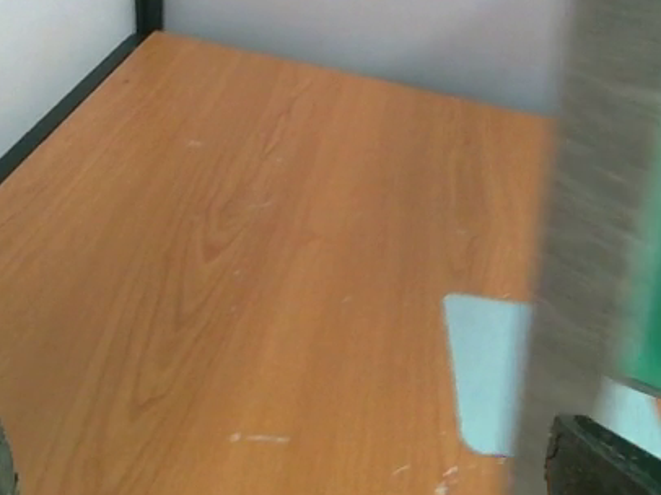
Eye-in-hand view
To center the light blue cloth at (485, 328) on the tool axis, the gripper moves 16 cm to the right and 20 cm down.
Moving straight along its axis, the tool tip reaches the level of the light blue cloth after 33 cm.
